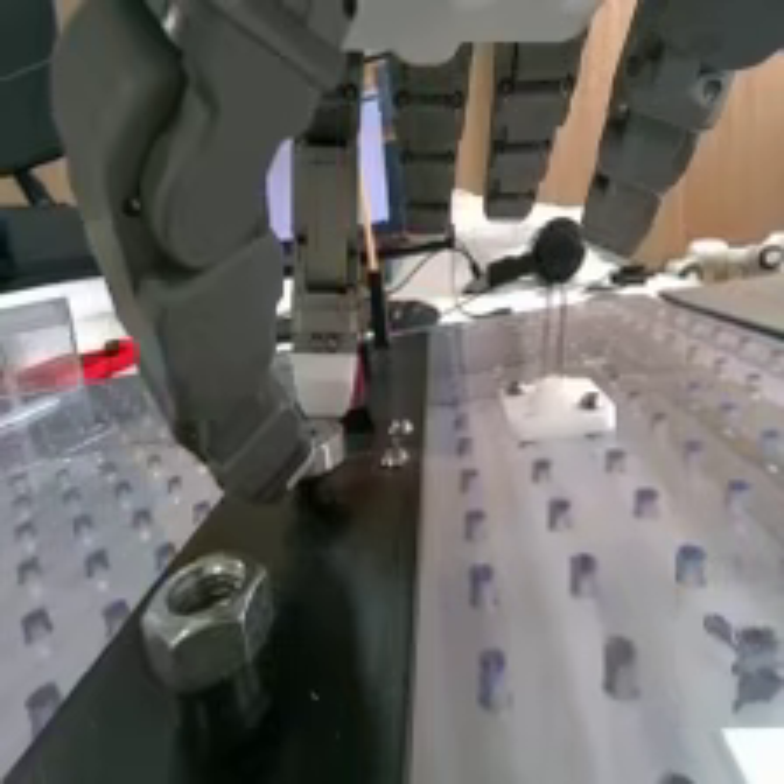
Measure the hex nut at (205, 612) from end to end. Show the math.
True size ≈ 1.9 cm
Endpoints: (183, 568), (233, 668)
Apparent size = √((233 - 183)² + (668 - 568)²) = 112 px
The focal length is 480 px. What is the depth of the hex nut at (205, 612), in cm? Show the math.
Distance from the camera = focal length · true size / apparent size = 480 · 1.9 / 112 = 8.1 cm
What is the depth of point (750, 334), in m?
0.251
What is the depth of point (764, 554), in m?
0.109
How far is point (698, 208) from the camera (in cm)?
230.9
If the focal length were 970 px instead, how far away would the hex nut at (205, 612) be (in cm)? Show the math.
Distance from the camera = focal length · true size / apparent size = 970 · 1.9 / 112 = 16.5 cm
